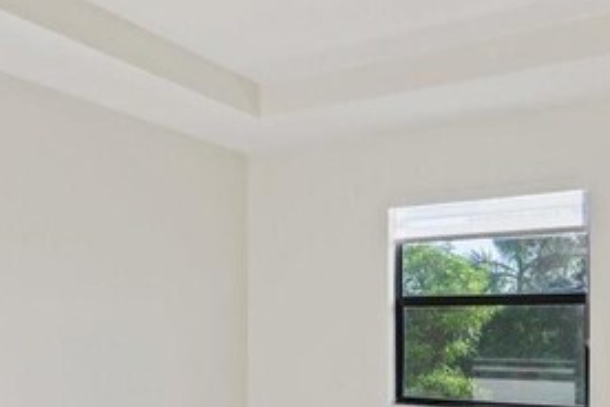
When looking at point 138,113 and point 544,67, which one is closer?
point 544,67

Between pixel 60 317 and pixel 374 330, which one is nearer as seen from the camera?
pixel 60 317

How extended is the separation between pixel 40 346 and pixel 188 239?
1.14 meters

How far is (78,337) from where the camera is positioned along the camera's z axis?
3.76 meters

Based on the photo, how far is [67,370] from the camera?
3.69m

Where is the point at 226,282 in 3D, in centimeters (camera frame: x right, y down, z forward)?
(-49, 51, 473)

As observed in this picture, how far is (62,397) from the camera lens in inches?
144

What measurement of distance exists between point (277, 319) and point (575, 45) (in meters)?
2.50

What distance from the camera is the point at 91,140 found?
393 centimetres

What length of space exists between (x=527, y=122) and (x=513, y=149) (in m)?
0.15

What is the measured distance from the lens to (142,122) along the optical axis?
4.23 meters

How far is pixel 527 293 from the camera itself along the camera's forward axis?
3933 mm

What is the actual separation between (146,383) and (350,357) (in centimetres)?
119

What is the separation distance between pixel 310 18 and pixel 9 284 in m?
1.80

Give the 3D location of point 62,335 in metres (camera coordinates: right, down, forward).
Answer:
(-1.17, 0.65, 3.69)

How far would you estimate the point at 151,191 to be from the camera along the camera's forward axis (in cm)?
424

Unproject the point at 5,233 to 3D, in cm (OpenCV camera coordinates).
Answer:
(-134, 15, 349)

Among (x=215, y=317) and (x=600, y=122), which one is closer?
(x=600, y=122)

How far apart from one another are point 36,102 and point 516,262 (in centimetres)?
256

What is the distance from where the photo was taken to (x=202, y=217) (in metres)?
4.58

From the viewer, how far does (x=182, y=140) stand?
450 cm
